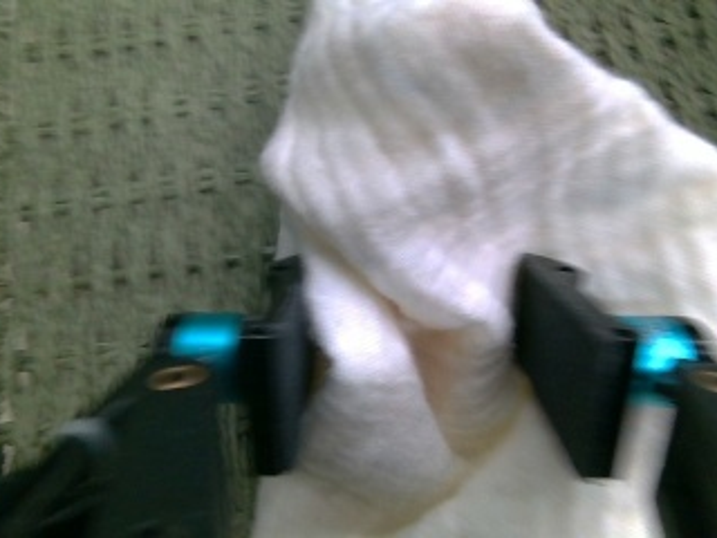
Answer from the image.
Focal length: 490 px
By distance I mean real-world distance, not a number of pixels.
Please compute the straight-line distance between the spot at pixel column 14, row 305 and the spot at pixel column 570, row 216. 149 mm
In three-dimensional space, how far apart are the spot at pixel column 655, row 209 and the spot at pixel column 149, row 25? 152 mm
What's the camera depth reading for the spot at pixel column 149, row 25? 151 mm
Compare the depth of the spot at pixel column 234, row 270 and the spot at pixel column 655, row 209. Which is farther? the spot at pixel column 234, row 270
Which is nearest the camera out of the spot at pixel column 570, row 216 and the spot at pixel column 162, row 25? the spot at pixel column 570, row 216
